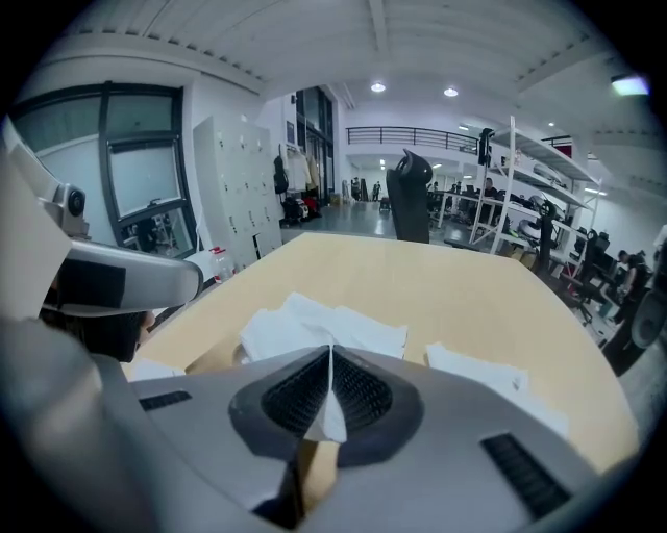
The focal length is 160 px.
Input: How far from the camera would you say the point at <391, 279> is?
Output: 368mm
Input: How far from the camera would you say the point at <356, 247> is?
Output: 552mm
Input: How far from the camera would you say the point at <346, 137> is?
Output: 4314mm
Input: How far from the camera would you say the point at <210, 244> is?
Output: 1625mm
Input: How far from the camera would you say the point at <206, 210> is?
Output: 1377mm
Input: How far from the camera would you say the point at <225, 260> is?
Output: 1409mm
